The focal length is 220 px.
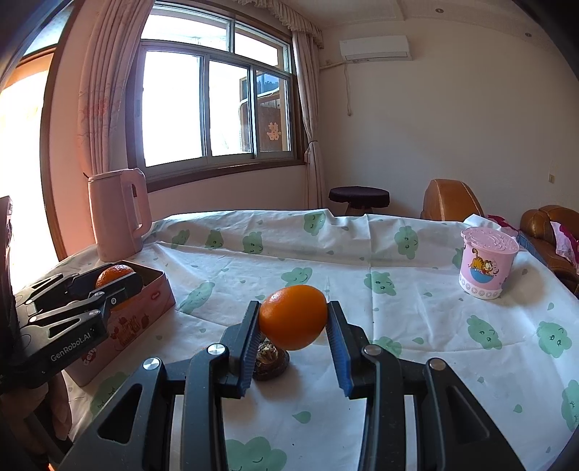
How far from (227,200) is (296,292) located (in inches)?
62.96

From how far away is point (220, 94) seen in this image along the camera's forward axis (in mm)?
1395

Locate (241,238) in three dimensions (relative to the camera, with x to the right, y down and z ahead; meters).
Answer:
(-0.099, -0.022, 0.432)

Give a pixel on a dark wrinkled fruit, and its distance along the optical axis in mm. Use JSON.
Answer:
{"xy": [270, 359], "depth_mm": 173}

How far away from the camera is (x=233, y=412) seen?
14.0 cm

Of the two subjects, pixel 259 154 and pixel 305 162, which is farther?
pixel 305 162

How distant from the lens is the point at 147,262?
404 millimetres

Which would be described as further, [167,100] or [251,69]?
[251,69]

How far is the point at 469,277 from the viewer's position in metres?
0.25

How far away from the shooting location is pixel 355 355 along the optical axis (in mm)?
71

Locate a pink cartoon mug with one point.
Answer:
(487, 266)

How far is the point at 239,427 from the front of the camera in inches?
5.00

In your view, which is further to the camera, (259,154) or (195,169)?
(259,154)

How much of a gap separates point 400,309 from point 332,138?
8.196 ft

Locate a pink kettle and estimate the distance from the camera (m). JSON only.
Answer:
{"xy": [118, 214], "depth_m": 0.401}

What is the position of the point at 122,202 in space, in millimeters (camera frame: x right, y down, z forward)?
(-399, -110, 402)

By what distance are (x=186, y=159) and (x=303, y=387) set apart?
152.6 centimetres

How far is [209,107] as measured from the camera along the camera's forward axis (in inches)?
51.24

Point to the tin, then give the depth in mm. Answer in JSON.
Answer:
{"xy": [156, 290], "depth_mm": 246}

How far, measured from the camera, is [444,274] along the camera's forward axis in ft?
1.00

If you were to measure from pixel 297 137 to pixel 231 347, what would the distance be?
2.44 metres
